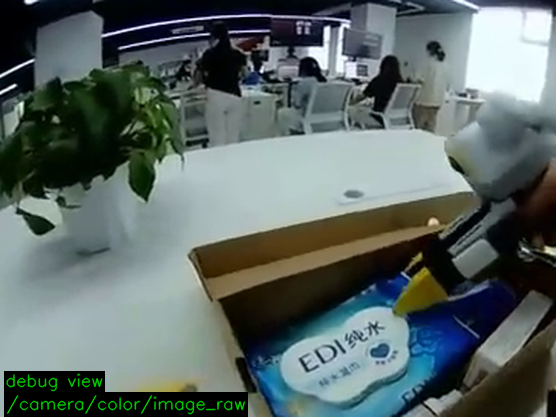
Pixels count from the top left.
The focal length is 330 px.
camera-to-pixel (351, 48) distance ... 340.4 cm
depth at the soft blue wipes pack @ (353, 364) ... 21.6 cm
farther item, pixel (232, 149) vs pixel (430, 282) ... pixel (232, 149)
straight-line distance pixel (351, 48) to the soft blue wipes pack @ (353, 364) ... 383.1 cm
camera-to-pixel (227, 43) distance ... 251.0 cm
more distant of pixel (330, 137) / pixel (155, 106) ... pixel (330, 137)
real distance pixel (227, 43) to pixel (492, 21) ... 431.0 cm
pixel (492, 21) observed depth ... 377.4 cm
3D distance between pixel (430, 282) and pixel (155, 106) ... 47.1 cm
